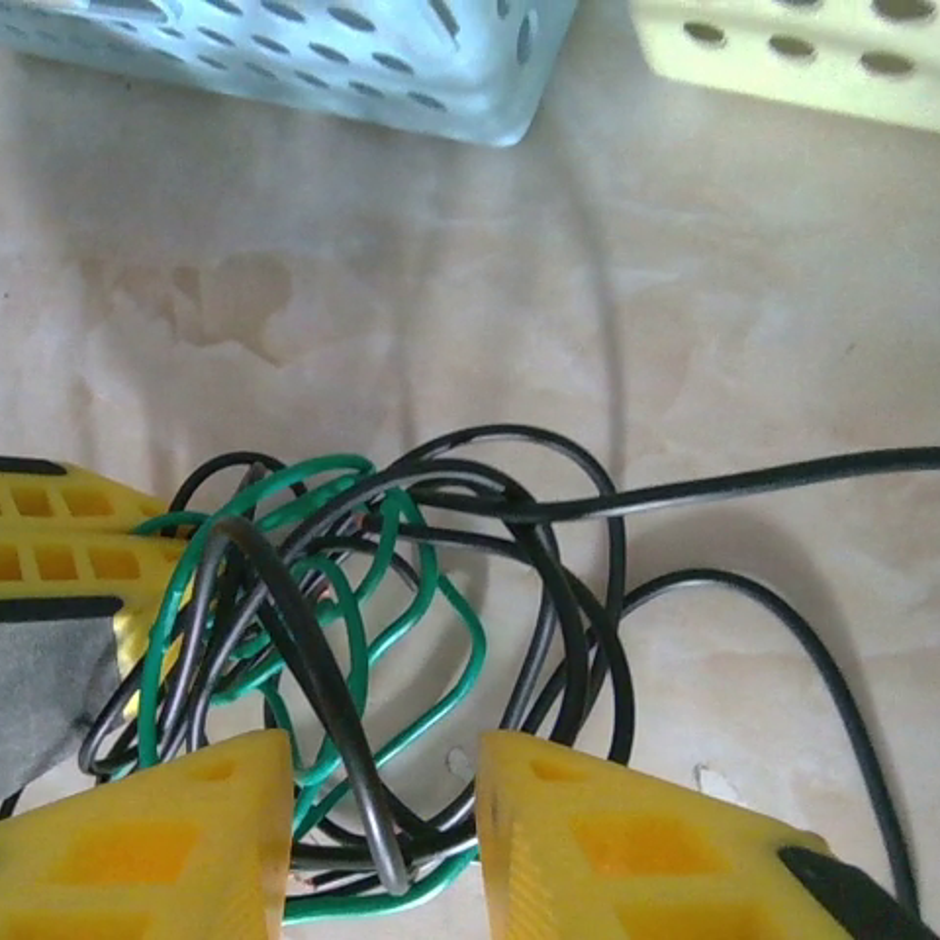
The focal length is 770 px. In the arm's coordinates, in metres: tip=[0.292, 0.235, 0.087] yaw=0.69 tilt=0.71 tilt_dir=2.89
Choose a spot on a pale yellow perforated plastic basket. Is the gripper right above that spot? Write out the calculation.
Pale yellow perforated plastic basket: at (921, 63)
Spot straight below the gripper: (536, 686)
Gap right in the picture ≈ 0.067 m
Gap up in the picture ≈ 0.100 m
Picture right, in the arm's axes = (cos(yaw), sin(yaw)) = (cos(0.69), sin(0.69)) = (0.771, 0.637)
Picture up, in the arm's axes = (-sin(yaw), cos(yaw)) = (-0.637, 0.771)
Move = gap right × picture right + gap up × picture up = 0.067 × (0.771, 0.637) + 0.100 × (-0.637, 0.771) = (-0.012, 0.120) m
New position = tip + move = (0.292, 0.235) + (-0.012, 0.120) = (0.280, 0.355) m
Length of the move = √((-0.012)² + 0.120²) = 0.121 m
Lined up (within 0.02 m)? 0.121 ≥ 0.02, so no
